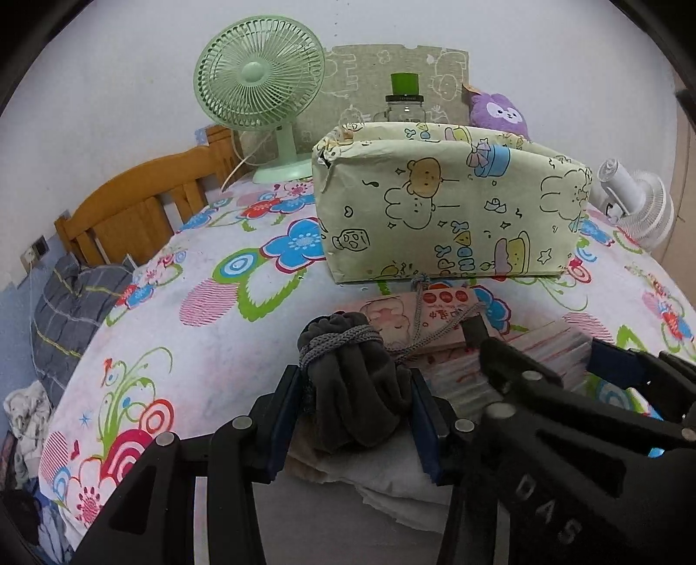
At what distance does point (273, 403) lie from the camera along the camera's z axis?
8.6 centimetres

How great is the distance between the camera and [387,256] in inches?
6.64

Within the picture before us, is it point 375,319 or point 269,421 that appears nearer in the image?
point 269,421

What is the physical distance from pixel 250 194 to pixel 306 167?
0.389 ft

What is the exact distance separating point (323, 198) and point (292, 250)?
10.1cm

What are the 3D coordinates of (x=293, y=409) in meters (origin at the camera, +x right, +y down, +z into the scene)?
(-0.021, 0.039, 0.091)

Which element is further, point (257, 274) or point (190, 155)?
point (190, 155)

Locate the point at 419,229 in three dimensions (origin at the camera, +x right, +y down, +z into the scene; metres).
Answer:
(0.041, -0.045, 0.153)

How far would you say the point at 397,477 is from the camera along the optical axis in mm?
86

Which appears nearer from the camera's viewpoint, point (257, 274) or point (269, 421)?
point (269, 421)

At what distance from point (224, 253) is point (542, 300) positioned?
291 mm

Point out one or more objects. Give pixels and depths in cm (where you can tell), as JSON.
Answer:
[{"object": "green fan", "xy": [259, 74]}, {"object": "white fan", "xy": [640, 204]}, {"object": "green lid", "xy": [405, 83], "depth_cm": 35.2}, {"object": "grey cord", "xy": [344, 341]}, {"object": "bed", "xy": [244, 326], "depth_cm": 17.1}, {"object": "pale yellow storage box", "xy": [453, 217], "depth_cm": 14.8}]

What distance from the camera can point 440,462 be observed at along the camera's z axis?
61 millimetres

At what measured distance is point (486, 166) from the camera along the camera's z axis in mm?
123

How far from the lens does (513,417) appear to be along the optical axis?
52 mm

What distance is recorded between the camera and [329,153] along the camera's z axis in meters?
0.12

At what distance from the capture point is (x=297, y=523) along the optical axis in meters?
0.08

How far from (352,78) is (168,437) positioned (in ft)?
2.17
